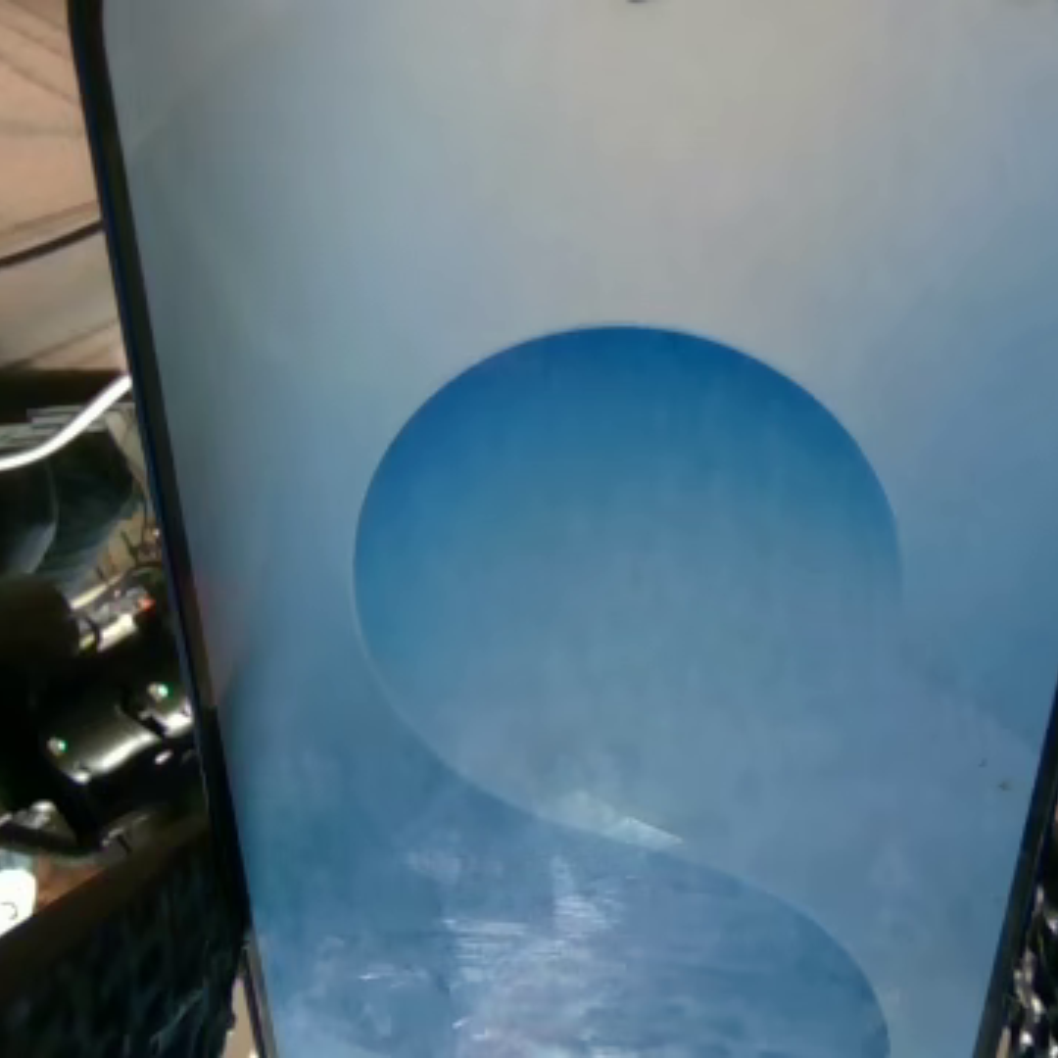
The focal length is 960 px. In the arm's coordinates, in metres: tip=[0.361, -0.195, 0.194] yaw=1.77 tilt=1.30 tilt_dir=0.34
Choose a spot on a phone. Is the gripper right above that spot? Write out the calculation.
Phone: pixel (648, 295)
Going straight down, the gripper lands at: (623, 868)
Error right in the picture ≈ 0.026 m
Error up in the picture ≈ 0.018 m
Picture right, in the arm's axes = (cos(yaw), sin(yaw)) = (cos(1.77), sin(1.77)) = (-0.198, 0.980)
Picture up, in the arm's axes = (-sin(yaw), cos(yaw)) = (-0.980, -0.198)
Move = error right * picture right + error up * picture up = 0.026 * (-0.198, 0.980) + 0.018 * (-0.980, -0.198) = (-0.023, 0.022) m
Target = tip + move = (0.361, -0.195) + (-0.023, 0.022) = (0.338, -0.173) m
Distance to move = sqrt((-0.023)^2 + 0.022^2) = 0.032 m
Lined up (within 0.02 m)? 0.032 >= 0.02, so no
